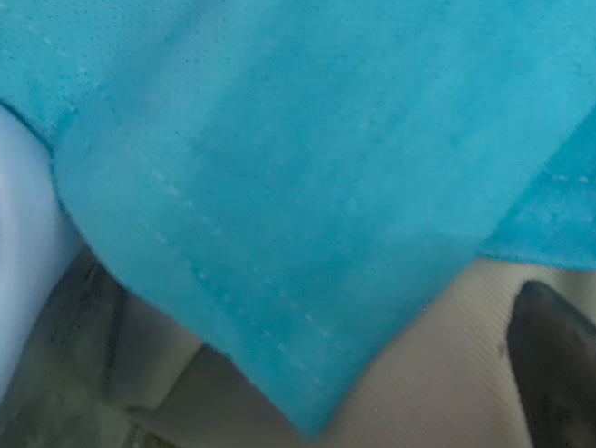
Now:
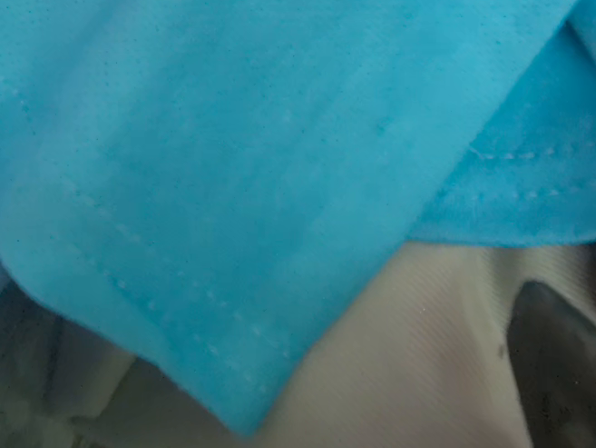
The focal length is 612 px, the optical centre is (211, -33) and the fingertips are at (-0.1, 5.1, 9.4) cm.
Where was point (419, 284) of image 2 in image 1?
[489, 300]
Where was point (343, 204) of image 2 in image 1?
[415, 215]
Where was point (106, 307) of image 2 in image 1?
[185, 296]
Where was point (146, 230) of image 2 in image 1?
[227, 224]
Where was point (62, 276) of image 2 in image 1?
[146, 262]
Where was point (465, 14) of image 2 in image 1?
[546, 35]
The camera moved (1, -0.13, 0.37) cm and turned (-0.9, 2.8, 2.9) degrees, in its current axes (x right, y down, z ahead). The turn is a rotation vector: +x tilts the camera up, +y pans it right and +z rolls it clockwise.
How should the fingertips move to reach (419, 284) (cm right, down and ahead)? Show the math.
Match in image 1: (489, 300)
Lens distortion: small
Without the rotation = (489, 300) rotated by (0.9, -2.8, -2.9) degrees = (467, 268)
Disparity in x = 467 − 419 = 48 px
Pixels from centre = 467 − 211 = 256 px
Depth = (focal length × move right − pixels from centre × move ahead) ÷ disparity = (612 × 1 − 256 × 0.37) ÷ 48 = (612 − 94.72) ÷ 48 = 517.28 ÷ 48 = 10.8 cm
Right of the camera ≈ 3.7 cm
Down from the camera ≈ 5.2 cm
From the fingertips = (right, down, depth) − fingertips = (3.7, 5.2, 10.8) − (-0.1, 5.1, 9.4) = (3.8, 0.1, 1.4) cm
Between the fingers? maybe
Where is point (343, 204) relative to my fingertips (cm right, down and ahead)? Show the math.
Match in image 1: (415, 215)
Lens distortion: small
Without the rotation = (415, 215) rotated by (0.9, -2.8, -2.9) degrees = (393, 191)
Disparity in x = 393 − 343 = 50 px
Pixels from centre = 393 − 211 = 182 px
Depth = (focal length × move right − pixels from centre × move ahead) ÷ disparity = (612 × 1 − 182 × 0.37) ÷ 50 = (612 − 67.34) ÷ 50 = 544.66 ÷ 50 = 10.9 cm
Right of the camera ≈ 2.3 cm
Down from the camera ≈ 4.0 cm
From the fingertips = (right, down, depth) − fingertips = (2.3, 4.0, 10.9) − (-0.1, 5.1, 9.4) = (2.4, -1.1, 1.5) cm
Between the fingers? no
